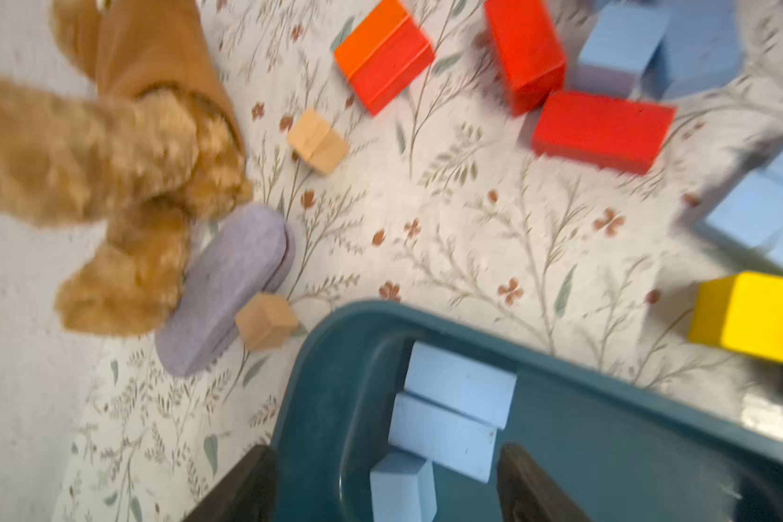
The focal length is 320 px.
[request] How far past the fingertips, in the pointing direction, is the cube, in m? Round it. Answer in JSON.
[reply] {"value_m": 0.04}
[request] Compute the distance along the gripper's forward axis from the finger tips to the dark teal tray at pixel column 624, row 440. (in m) Round it. Answer in JSON.
[reply] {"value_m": 0.04}
[request] in my own camera frame should I move up or down so I'm pointing straight at the cube
Answer in JSON.
[reply] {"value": "down"}
